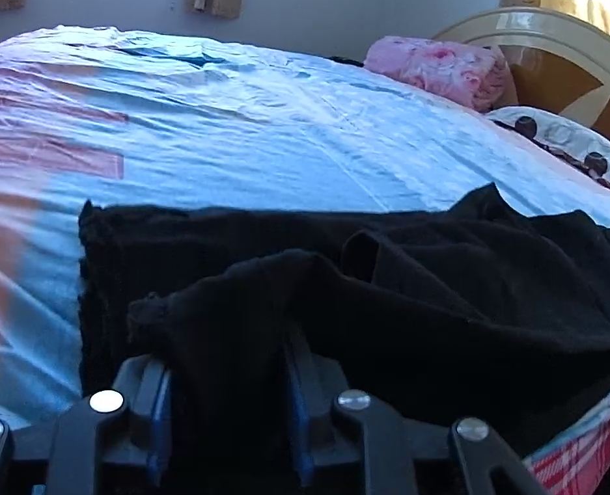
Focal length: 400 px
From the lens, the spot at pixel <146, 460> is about 0.063 meters away.
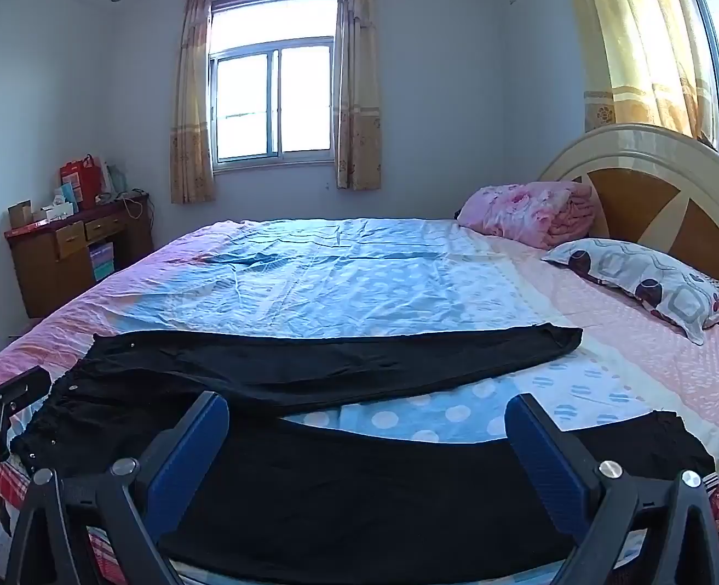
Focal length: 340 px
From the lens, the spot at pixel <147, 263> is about 0.947 meters away.
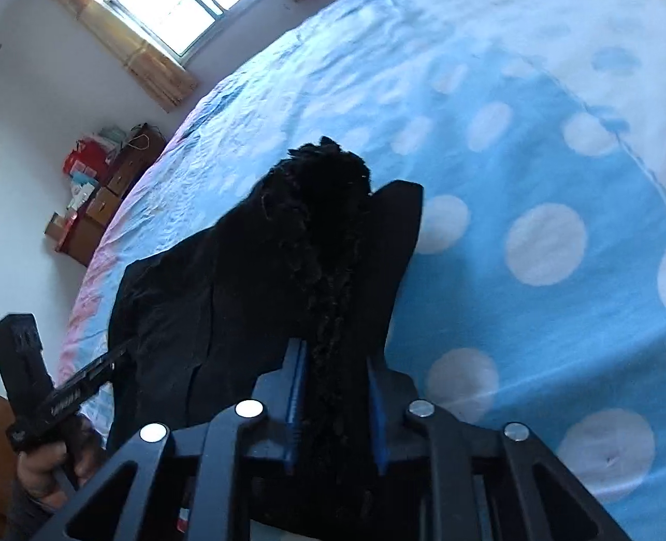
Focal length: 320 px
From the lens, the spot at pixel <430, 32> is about 0.275 meters away.
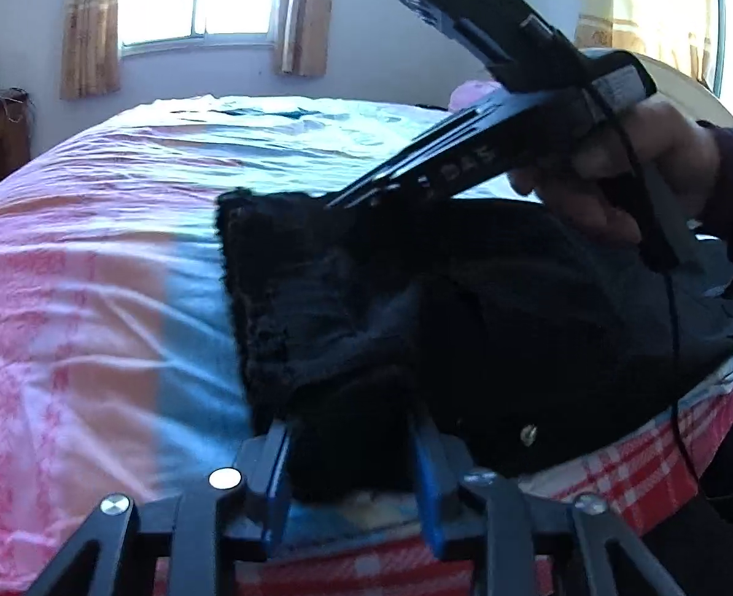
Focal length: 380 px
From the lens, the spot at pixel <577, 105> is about 0.108 meters away.
